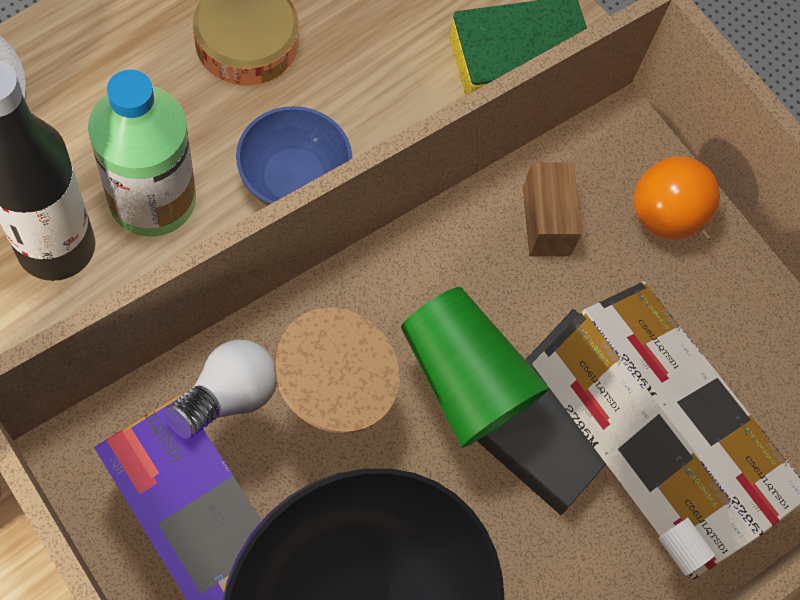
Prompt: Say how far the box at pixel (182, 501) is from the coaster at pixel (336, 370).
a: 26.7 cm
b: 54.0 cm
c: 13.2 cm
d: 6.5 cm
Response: c

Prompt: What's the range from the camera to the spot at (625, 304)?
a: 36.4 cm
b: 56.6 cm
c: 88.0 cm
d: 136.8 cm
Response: c

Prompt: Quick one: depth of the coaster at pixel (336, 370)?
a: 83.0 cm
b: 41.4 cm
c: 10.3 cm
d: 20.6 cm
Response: a

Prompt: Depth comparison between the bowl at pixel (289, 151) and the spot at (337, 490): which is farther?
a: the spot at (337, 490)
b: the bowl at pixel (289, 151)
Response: b

